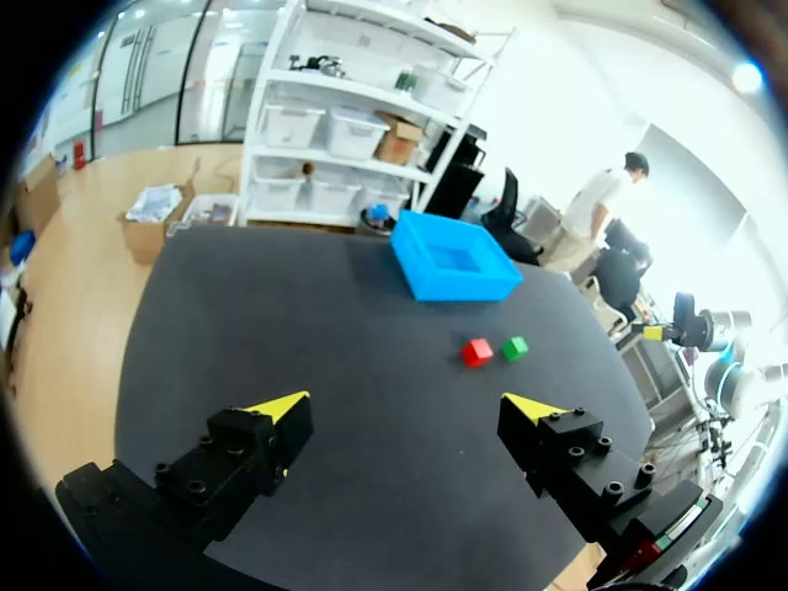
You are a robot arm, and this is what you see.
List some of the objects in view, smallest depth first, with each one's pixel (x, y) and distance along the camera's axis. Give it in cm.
red cube: [475, 352]; 36.1 cm
green cube: [516, 347]; 40.5 cm
blue plastic bin: [442, 259]; 53.8 cm
white plastic storage bin: [293, 123]; 94.9 cm
white plastic storage bin: [434, 88]; 101.2 cm
white plastic storage bin: [353, 133]; 108.7 cm
white metal shelf: [318, 153]; 112.1 cm
white plastic storage bin: [217, 208]; 116.4 cm
white plastic storage bin: [275, 185]; 119.8 cm
cardboard box: [397, 145]; 125.7 cm
white plastic storage bin: [333, 190]; 136.5 cm
black office chair: [499, 221]; 157.9 cm
white plastic storage bin: [387, 190]; 160.9 cm

